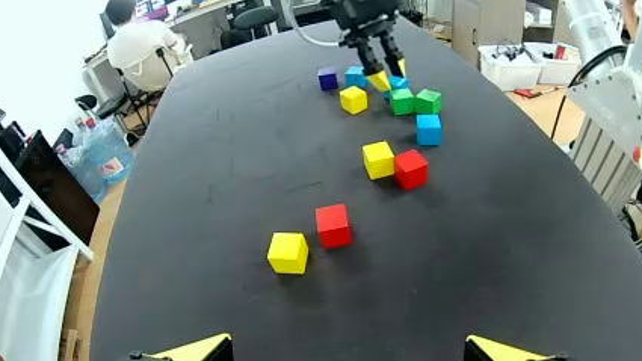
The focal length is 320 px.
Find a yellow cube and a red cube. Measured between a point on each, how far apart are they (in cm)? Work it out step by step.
Yellow cube: at (290, 248), depth ~ 30.2 cm
Red cube: at (330, 218), depth ~ 31.9 cm
Offset across the image ~ 4.7 cm
Depth offset = 31.9 - 30.2 = 1.7 cm
Total distance = sqrt(offset across the image**2 + depth offset**2) = sqrt(4.7**2 + 1.7**2) = 5.0 cm
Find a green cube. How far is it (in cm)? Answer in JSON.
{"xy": [428, 100], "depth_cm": 42.7}
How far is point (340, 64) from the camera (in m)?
0.600
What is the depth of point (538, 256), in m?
0.289
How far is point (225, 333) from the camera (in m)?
0.285
